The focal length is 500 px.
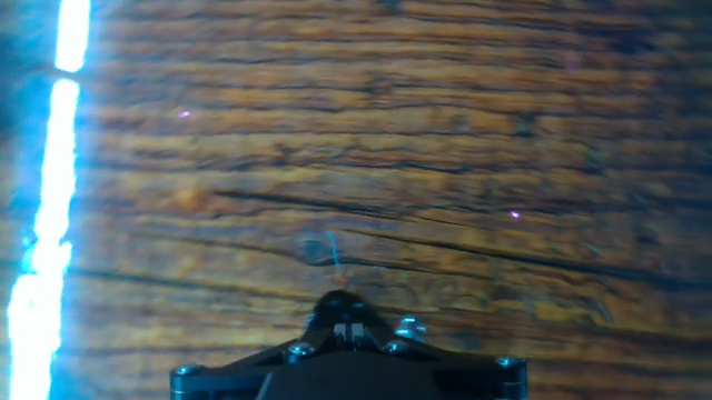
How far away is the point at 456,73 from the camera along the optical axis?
0.485 m

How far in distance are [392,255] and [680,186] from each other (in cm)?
29.3

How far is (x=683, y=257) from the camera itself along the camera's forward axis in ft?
1.656

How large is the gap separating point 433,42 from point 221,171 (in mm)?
238

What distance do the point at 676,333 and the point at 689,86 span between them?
248mm

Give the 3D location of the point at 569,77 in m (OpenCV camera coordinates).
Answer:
(0.203, -0.114, 0.488)

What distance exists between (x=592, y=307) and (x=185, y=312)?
403 mm

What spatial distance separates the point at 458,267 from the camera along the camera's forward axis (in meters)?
0.499

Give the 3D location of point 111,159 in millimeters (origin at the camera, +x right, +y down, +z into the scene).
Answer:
(-236, -34, 482)

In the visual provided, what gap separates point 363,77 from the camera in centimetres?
48.4

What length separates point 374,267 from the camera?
49.6 cm

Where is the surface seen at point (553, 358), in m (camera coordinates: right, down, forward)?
(0.195, 0.164, 0.508)

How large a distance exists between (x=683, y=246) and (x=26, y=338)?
2.144 feet

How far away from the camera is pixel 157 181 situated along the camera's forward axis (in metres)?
0.484

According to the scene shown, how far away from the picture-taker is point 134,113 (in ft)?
1.575

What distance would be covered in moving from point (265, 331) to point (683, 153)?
44.8cm

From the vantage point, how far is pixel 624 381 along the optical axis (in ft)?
1.682

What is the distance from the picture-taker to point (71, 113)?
47.8 cm
